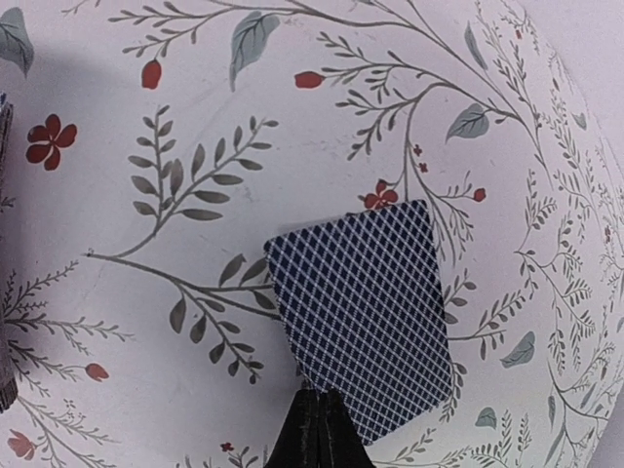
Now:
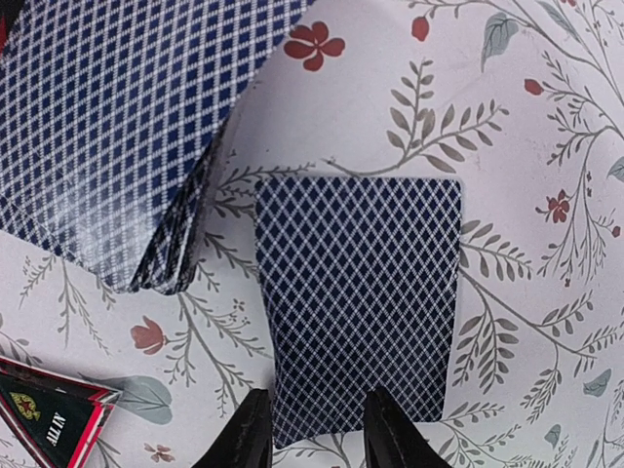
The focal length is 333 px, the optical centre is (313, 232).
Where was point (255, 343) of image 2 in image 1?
[99, 433]
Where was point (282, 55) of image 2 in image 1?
[25, 164]
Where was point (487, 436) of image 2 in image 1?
[395, 451]
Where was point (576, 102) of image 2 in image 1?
[378, 74]
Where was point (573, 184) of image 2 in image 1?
[396, 168]
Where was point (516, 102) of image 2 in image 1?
[286, 107]
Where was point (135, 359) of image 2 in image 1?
[22, 466]
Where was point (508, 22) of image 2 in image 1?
[264, 20]
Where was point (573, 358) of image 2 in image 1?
[471, 343]
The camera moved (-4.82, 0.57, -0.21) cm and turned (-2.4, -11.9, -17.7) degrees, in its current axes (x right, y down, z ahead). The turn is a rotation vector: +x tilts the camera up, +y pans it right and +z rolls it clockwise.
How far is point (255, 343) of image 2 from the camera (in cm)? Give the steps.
Match in image 1: (99, 433)
Lens distortion: too large to triangulate
Estimated depth ≈ 9.4 cm
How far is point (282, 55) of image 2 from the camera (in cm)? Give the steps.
Match in image 1: (25, 164)
Lens distortion: too large to triangulate
Estimated depth ≈ 8.6 cm
